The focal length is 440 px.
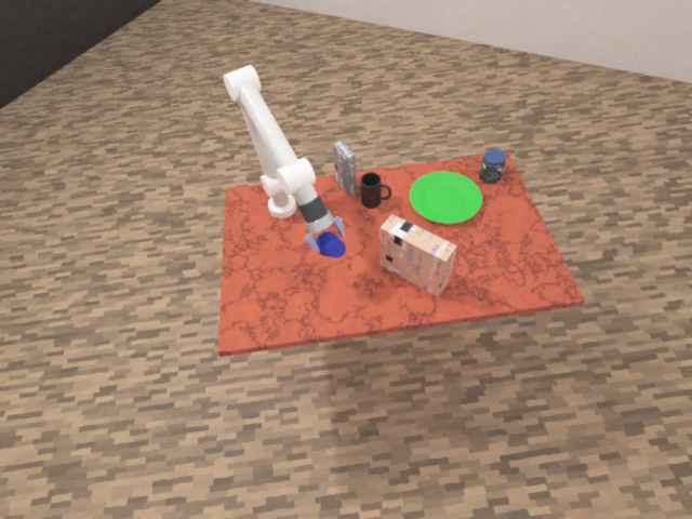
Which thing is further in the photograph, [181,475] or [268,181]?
[181,475]

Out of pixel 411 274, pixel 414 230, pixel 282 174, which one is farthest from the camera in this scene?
pixel 411 274

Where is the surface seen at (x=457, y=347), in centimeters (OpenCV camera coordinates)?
(49.7, 39.2, 196.4)

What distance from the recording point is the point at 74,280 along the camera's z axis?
2302 mm

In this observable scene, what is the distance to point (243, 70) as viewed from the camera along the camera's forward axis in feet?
3.96

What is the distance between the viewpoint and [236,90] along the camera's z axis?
120.0 cm

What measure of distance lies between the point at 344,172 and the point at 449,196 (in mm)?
375

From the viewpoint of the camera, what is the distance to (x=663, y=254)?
2.19 meters

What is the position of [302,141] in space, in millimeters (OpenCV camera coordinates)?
(-283, -766, 2858)

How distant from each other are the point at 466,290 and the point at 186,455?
128.9cm

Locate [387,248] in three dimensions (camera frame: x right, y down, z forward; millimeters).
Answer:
(122, -33, 1291)

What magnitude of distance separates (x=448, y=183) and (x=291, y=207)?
22.06 inches

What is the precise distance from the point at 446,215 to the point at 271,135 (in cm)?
64.6

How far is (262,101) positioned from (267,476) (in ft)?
4.46

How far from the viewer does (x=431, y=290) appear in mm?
1303

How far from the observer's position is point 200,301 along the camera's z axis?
2.18 meters

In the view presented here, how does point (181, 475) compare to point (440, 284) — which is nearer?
point (440, 284)

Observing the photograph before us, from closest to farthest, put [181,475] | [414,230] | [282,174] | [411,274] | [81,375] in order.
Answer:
[282,174] < [414,230] < [411,274] < [181,475] < [81,375]

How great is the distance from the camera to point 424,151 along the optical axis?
8.961 ft

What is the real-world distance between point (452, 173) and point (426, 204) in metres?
0.17

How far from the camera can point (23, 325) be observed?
2157 mm

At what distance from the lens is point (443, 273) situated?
121.0cm
